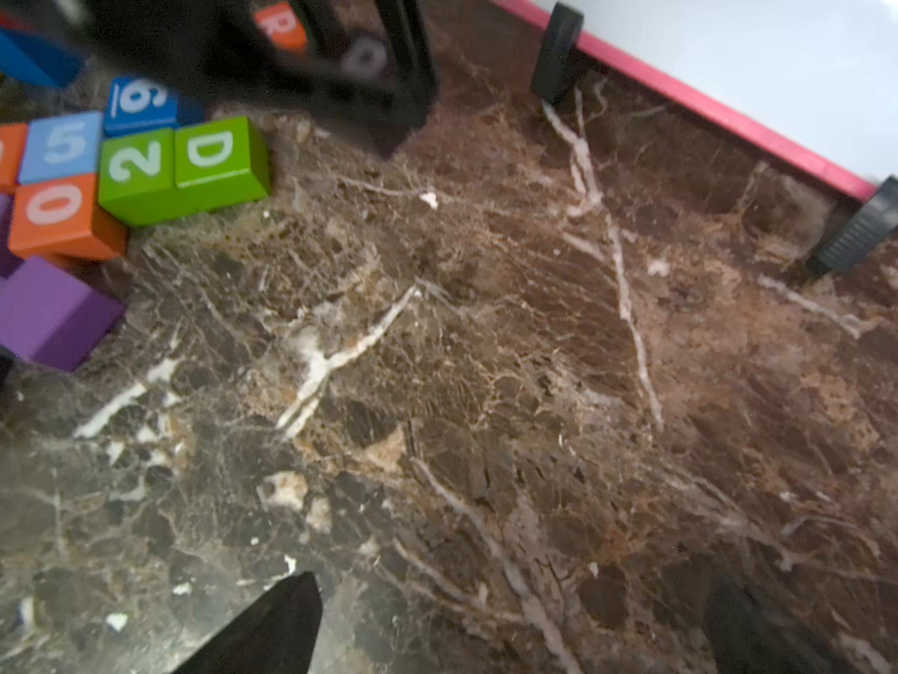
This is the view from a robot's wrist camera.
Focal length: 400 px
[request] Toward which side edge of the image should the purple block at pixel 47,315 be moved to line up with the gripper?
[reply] right
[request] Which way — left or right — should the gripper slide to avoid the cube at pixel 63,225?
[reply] right
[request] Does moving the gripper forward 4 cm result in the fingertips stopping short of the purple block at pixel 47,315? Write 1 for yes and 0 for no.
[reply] 1
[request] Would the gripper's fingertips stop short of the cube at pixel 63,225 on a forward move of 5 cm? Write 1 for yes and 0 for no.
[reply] 1
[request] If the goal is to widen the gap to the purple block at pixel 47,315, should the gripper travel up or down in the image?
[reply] down
